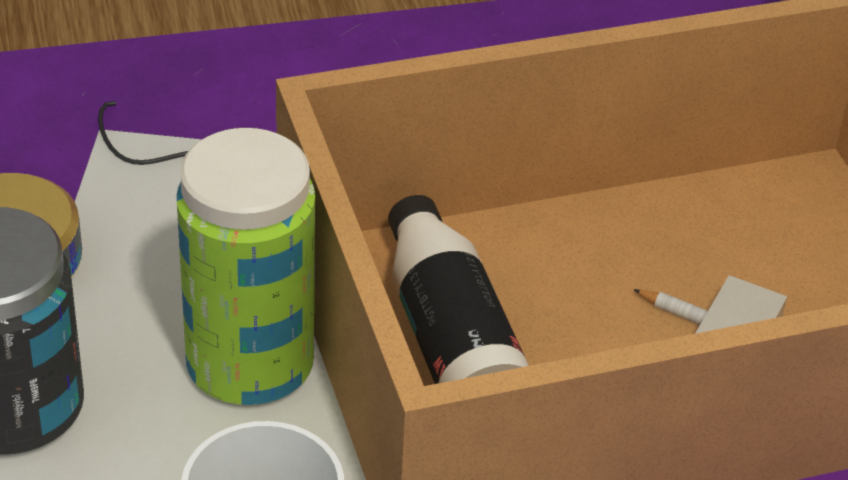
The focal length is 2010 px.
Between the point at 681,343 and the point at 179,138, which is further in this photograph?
the point at 179,138

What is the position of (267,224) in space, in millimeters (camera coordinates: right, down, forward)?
(-80, -8, 1025)

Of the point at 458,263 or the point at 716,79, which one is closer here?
the point at 458,263

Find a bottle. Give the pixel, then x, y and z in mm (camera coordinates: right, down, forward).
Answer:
(448, 296), at (14, 31, 1113)

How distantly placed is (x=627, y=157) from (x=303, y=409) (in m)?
0.273

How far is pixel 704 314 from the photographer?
1169 millimetres

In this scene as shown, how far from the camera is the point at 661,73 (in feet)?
3.955

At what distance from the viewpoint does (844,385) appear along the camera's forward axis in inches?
41.34

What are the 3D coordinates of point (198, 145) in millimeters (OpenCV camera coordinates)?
(-118, -49, 1050)

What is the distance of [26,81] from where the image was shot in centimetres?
131.7

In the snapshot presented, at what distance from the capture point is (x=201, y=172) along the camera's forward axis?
3.395 feet

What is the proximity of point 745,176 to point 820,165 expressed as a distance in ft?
0.169

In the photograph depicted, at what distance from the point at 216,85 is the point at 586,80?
267mm

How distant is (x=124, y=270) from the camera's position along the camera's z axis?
1192 mm

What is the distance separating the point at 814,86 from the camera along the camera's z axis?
1.252 meters

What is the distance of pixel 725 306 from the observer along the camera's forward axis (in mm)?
1154

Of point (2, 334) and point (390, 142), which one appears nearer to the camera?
point (2, 334)

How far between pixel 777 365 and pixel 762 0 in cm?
46.2
